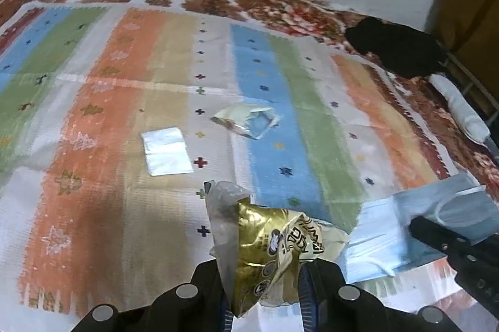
If the trash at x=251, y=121 were picked up and set down right beside the yellow wrapper, would it have moved mostly away from the camera or toward the camera?
toward the camera
Is the sign of range_to(the trash) minus range_to(the yellow wrapper) negative or positive?
positive
